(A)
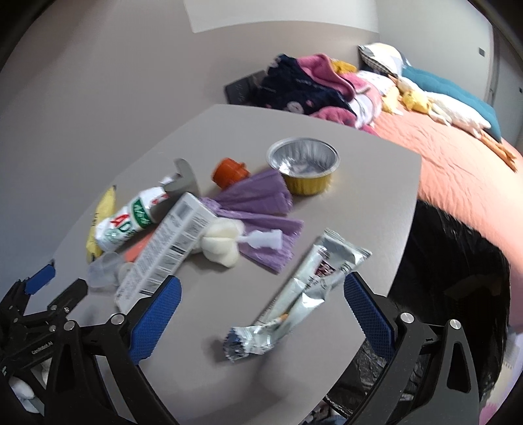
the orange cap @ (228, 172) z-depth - 221 mm
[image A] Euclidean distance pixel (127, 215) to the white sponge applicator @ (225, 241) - 145 mm
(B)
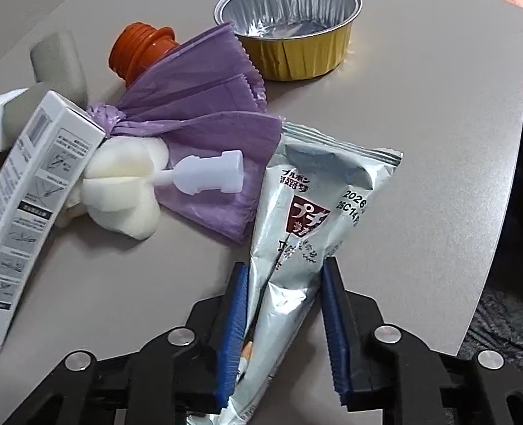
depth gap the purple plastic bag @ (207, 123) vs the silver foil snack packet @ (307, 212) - 32 mm
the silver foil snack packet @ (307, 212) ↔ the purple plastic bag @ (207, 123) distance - 68 mm
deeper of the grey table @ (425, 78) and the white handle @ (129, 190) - The grey table
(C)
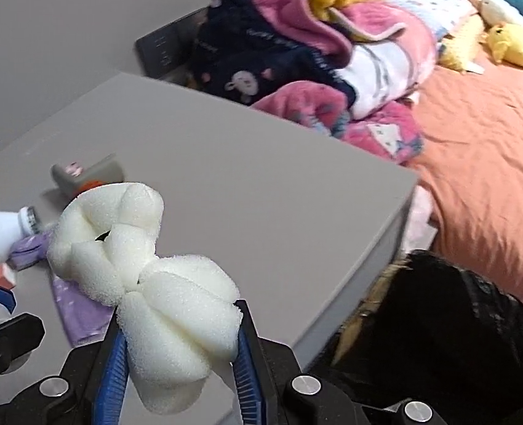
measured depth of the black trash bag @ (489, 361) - 354 mm
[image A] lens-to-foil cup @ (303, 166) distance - 257 mm
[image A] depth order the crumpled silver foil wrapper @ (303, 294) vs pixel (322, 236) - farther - Pixel (322, 236)
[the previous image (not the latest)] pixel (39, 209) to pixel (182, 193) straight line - 68 mm
